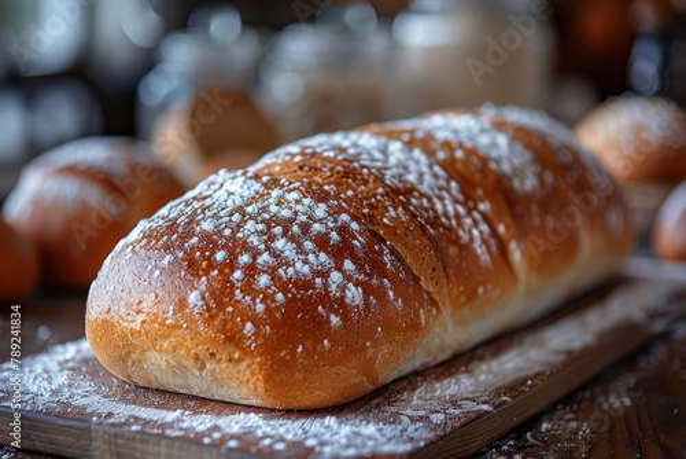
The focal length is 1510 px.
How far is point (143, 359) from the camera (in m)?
0.676
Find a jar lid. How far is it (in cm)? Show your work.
Pixel: (329, 46)
Opposite edges: (273, 46), (391, 44)
Apparent size = √((391 − 273)² + (46 − 44)²) = 118 px
Physical size ≈ 8.5 cm
Depth = focal length × physical size / apparent size = 1510 × 8.5 / 118 = 108.8 cm
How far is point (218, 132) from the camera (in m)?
1.106
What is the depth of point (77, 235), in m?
0.836
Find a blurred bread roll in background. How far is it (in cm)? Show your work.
Pixel: (214, 135)
Opposite edges: (157, 149), (269, 120)
Apparent size = √((269 − 157)² + (149 − 120)²) = 116 px
Physical size ≈ 8.4 cm
Depth = focal length × physical size / apparent size = 1510 × 8.4 / 116 = 109.3 cm
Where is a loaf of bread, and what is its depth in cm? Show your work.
Pixel: (358, 259)
Opposite edges: (87, 333), (613, 184)
Apparent size = √((613 − 87)² + (333 − 184)²) = 547 px
Physical size ≈ 25.2 cm
Depth = focal length × physical size / apparent size = 1510 × 25.2 / 547 = 69.6 cm
